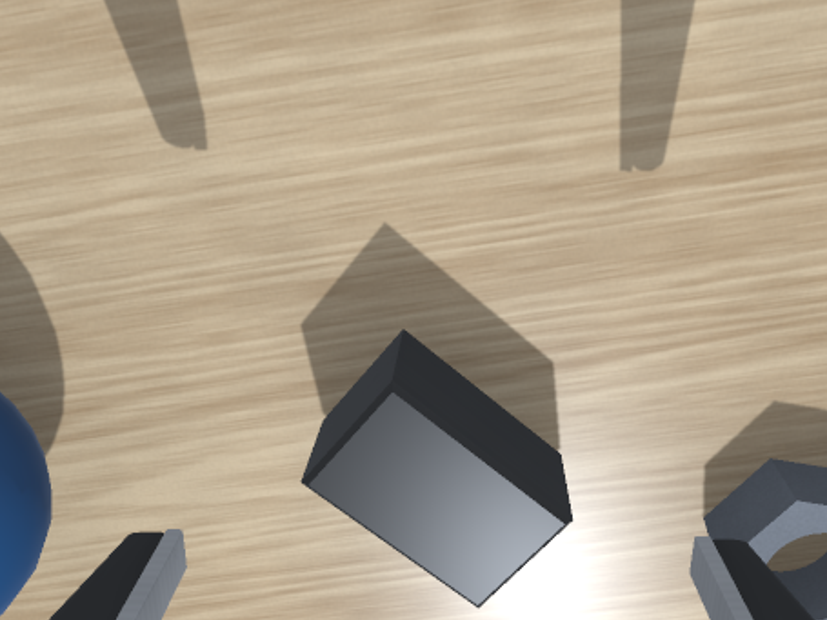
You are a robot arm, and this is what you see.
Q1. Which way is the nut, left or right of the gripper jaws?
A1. right

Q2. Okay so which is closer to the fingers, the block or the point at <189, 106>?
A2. the block

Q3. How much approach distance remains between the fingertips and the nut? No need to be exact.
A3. approx. 0.04 m

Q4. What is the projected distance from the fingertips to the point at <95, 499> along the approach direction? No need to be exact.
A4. approx. 0.06 m

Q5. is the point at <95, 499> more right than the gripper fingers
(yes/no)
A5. no

